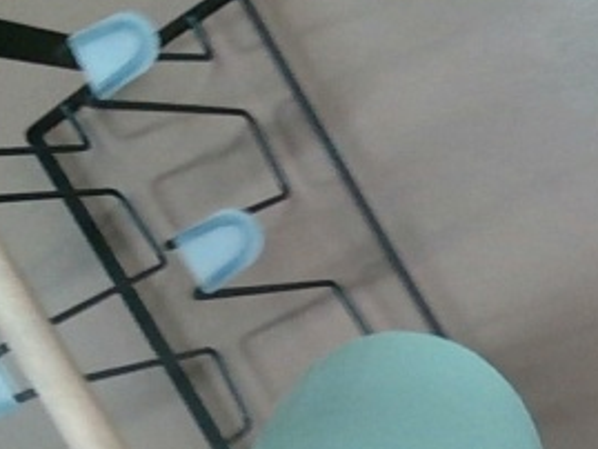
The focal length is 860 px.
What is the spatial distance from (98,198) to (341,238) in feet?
0.412

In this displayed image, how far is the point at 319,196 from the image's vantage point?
414 mm

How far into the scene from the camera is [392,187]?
40.2 cm

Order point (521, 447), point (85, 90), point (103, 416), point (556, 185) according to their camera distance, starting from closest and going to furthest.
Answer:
point (521, 447) → point (103, 416) → point (556, 185) → point (85, 90)

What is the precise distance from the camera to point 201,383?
0.444m

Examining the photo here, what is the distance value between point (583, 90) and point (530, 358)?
0.124m

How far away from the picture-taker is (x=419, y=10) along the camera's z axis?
15.39 inches

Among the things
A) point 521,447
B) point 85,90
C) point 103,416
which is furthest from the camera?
point 85,90

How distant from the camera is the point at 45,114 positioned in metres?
0.457

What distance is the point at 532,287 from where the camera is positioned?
0.384m

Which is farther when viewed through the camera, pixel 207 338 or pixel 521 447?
pixel 207 338

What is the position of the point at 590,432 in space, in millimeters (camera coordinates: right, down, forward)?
(135, 97, 380)

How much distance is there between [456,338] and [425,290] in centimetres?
2.7

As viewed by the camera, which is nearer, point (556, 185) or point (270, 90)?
point (556, 185)

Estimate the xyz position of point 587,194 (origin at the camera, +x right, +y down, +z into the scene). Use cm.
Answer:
(12.9, -1.4, 37.2)

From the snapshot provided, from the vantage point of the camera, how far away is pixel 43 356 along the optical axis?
0.838 feet

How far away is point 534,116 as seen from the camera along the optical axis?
377 millimetres

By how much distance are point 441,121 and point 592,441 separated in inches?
6.47

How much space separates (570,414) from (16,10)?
0.334 metres

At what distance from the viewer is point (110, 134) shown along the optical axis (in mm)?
447

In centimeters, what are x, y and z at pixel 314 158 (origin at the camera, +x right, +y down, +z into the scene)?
(0.9, -3.0, 41.3)

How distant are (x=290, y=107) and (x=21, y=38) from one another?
12.2 cm

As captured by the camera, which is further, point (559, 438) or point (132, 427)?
point (132, 427)
